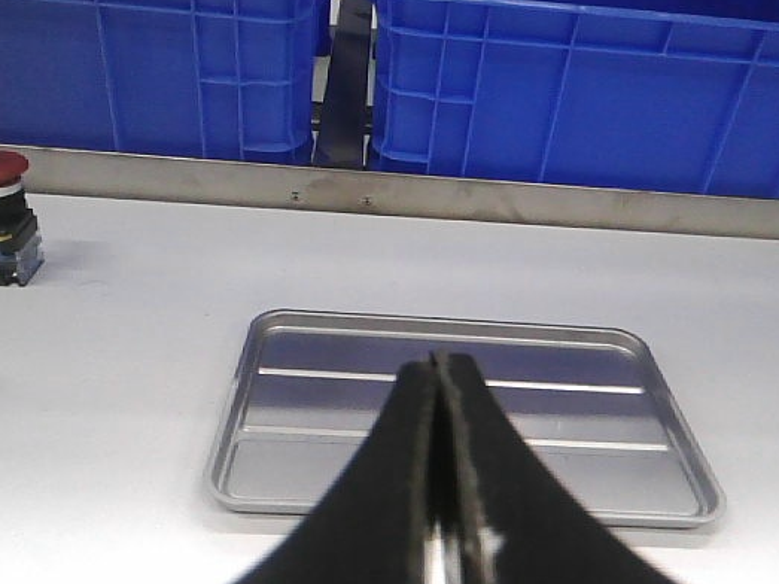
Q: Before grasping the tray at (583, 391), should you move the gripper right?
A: Yep.
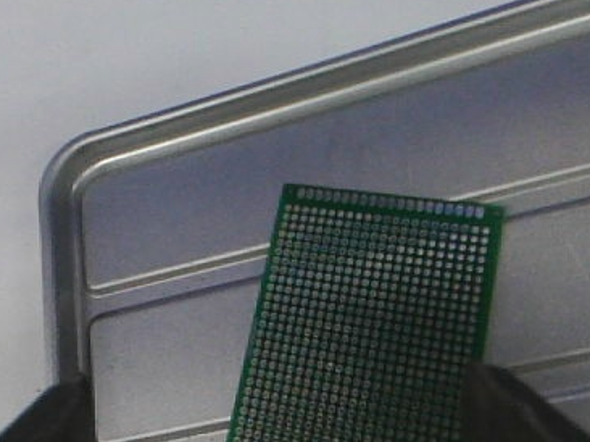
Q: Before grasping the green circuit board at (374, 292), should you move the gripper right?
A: Yep.
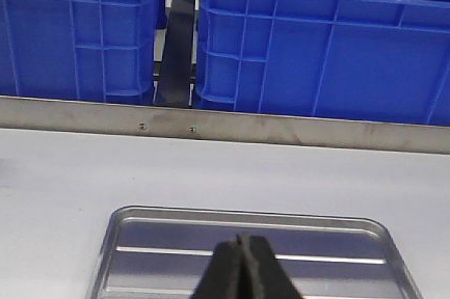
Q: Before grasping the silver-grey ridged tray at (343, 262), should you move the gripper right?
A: Yep.
